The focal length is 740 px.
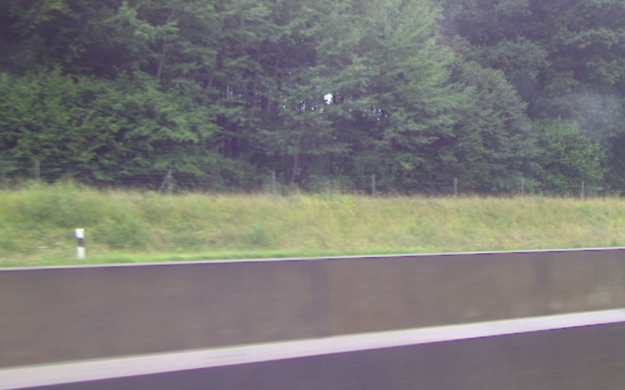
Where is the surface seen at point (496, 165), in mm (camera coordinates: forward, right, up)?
(53368, 13223, 2064)

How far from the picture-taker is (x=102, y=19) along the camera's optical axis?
38.4m

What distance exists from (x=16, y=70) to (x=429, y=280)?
37.3 m

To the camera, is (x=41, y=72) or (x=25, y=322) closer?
(x=25, y=322)

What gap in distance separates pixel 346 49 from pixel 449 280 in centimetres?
3830

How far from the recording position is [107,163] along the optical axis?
37294 mm

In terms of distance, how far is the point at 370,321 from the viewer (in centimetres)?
619

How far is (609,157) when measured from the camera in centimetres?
6264

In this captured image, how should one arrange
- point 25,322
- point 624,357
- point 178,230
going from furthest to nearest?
point 178,230, point 25,322, point 624,357

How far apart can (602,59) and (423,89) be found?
69.6 ft

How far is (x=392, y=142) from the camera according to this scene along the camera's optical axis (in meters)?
49.4

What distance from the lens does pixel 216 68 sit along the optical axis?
1672 inches

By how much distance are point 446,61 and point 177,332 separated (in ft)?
168

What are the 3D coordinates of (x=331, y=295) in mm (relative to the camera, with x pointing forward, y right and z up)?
(6039, 151, -789)

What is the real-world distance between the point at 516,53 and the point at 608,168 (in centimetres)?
1229

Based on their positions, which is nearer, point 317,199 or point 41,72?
point 317,199

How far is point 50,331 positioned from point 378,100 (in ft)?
144

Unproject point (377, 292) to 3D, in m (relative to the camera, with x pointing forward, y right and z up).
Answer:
(6.23, 0.55, -0.79)

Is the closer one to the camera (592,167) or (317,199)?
(317,199)

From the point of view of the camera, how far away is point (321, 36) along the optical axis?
42.6 meters

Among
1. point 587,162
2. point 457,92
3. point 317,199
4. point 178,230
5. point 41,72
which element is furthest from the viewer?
point 587,162

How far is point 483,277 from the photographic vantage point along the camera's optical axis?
6844 mm

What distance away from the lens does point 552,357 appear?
3.17m
